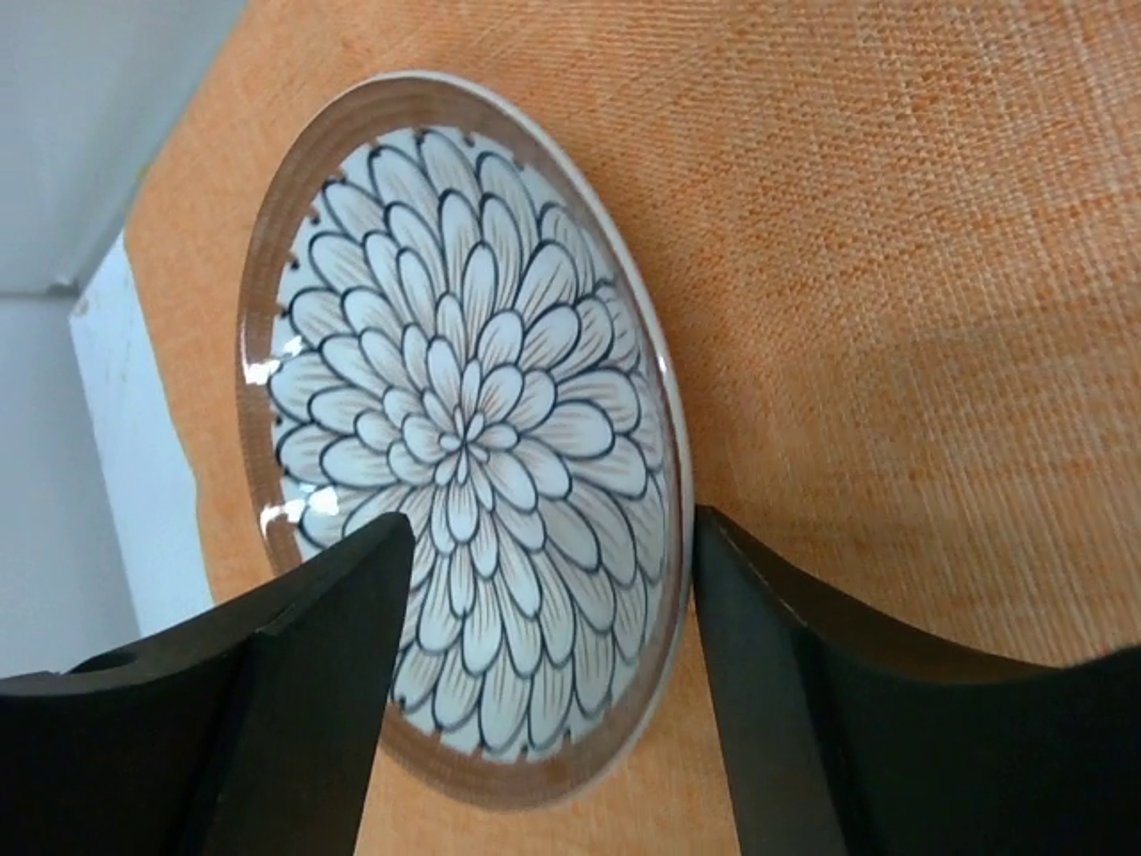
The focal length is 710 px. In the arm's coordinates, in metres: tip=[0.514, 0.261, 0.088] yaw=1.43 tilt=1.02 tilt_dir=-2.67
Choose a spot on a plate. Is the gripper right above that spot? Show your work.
Plate: at (453, 361)
Spot straight below the gripper: (641, 501)
Offset right in the picture: about -0.077 m
Offset up in the picture: about 0.035 m
Picture right, in the arm's axes = (cos(yaw), sin(yaw)) = (cos(1.43), sin(1.43)) = (0.140, 0.990)
Picture up, in the arm's axes = (-sin(yaw), cos(yaw)) = (-0.990, 0.140)
Move = offset right * picture right + offset up * picture up = -0.077 * (0.140, 0.990) + 0.035 * (-0.990, 0.140) = (-0.045, -0.071) m
New position = tip + move = (0.514, 0.261) + (-0.045, -0.071) = (0.469, 0.190) m
Length of the move = sqrt((-0.045)^2 + (-0.071)^2) = 0.084 m
Lined up (within 0.02 m)? 0.084 >= 0.02, so no
